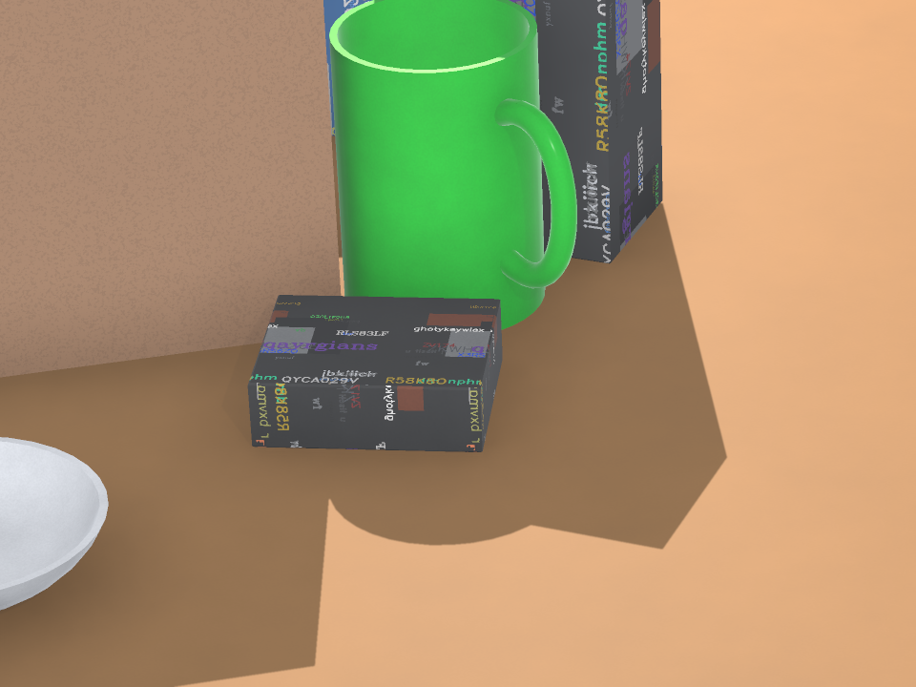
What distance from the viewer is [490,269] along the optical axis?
1.419 metres

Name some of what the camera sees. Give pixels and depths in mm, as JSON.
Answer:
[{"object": "mug", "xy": [447, 155], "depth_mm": 1391}]

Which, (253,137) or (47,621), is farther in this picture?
(253,137)

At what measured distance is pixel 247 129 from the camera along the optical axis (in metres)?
1.389

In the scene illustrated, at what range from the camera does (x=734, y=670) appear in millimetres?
1216

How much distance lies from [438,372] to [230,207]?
0.115m

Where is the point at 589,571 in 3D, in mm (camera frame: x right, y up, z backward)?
(45, -79, -1275)

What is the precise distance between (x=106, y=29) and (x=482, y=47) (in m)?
0.166

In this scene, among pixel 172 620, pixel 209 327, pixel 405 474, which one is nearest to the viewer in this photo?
pixel 172 620

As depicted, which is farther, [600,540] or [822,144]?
[822,144]

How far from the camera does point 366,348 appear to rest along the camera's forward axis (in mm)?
1367

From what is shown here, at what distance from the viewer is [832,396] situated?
137.7 cm

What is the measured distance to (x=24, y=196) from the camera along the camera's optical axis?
138.3cm

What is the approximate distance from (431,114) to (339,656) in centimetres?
24.5

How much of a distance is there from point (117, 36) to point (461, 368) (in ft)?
0.581

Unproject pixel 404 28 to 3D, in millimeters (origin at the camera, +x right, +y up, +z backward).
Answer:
(-21, 124, -1447)

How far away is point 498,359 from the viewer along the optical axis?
1.397 m

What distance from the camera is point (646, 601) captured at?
1.256 meters
